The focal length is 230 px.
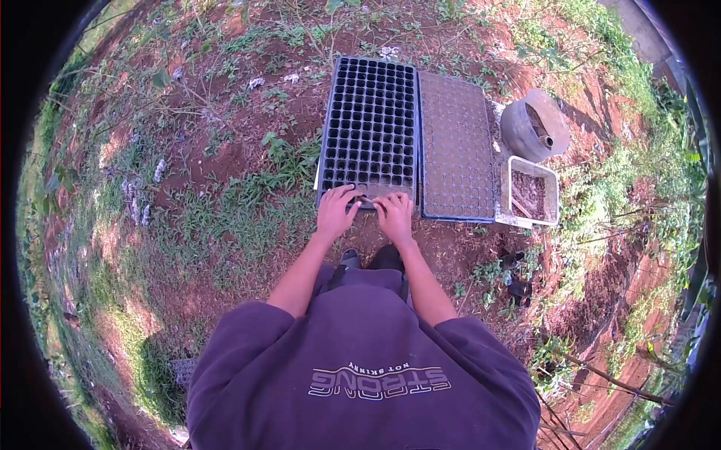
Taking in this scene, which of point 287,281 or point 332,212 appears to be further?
point 332,212

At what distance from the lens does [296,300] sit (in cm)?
37.1

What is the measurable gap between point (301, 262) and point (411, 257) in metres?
0.236

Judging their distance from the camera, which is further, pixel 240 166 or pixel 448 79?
pixel 240 166

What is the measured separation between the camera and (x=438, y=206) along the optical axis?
0.660 meters

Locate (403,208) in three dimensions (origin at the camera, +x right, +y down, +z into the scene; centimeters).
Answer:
(8.2, -4.4, 55.1)

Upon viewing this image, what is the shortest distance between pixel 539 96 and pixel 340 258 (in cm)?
131.1

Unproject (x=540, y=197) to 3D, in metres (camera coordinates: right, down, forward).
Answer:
(0.709, -0.121, 0.756)

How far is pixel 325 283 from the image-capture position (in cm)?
49.8

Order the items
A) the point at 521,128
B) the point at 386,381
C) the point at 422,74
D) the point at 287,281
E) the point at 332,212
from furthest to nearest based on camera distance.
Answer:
1. the point at 422,74
2. the point at 521,128
3. the point at 332,212
4. the point at 287,281
5. the point at 386,381

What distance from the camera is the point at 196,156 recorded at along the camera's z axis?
1.274 metres

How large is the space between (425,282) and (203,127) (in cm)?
196.7

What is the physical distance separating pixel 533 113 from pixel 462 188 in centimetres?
49.9

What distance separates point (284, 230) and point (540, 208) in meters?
1.378

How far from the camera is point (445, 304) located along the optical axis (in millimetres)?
410

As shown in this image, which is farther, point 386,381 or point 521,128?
point 521,128

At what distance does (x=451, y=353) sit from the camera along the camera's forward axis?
256 mm

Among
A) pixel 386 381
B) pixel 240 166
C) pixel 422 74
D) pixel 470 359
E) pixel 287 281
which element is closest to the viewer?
pixel 386 381

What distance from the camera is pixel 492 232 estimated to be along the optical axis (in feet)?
4.701

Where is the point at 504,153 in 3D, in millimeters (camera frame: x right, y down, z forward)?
(518, -280, 746)

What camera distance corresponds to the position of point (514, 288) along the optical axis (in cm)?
138.7

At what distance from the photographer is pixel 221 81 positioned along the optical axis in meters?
1.316

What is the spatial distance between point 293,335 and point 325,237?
25.7 cm
